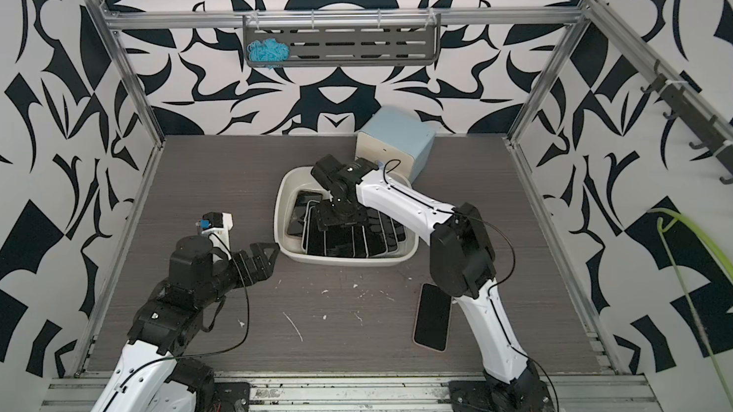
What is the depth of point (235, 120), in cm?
122.4
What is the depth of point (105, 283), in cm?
96.9
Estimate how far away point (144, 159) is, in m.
1.227
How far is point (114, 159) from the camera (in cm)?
102.1
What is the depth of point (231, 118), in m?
1.211
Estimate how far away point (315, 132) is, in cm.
125.5
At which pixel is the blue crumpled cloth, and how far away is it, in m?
(269, 52), 0.922 m
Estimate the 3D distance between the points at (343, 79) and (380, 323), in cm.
67.1
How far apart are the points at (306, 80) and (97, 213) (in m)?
0.665
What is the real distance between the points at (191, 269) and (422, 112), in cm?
89.9
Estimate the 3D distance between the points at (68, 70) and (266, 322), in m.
0.727
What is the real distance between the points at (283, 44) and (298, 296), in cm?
61.7
